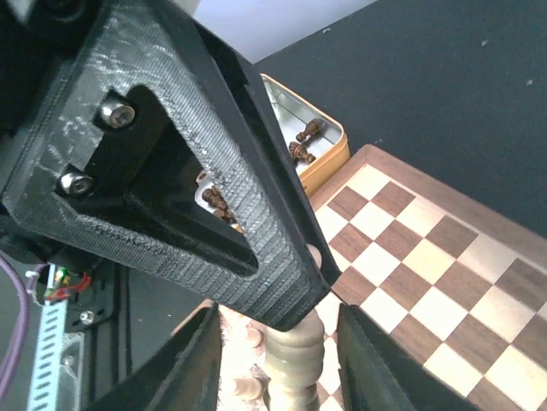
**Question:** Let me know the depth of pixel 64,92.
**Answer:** 7.4 centimetres.

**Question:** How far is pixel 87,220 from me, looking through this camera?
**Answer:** It's about 8.2 centimetres away.

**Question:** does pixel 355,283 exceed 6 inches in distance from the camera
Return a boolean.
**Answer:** True

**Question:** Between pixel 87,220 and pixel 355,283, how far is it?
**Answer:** I get 24.7 centimetres.

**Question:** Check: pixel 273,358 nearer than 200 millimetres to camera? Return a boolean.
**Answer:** True

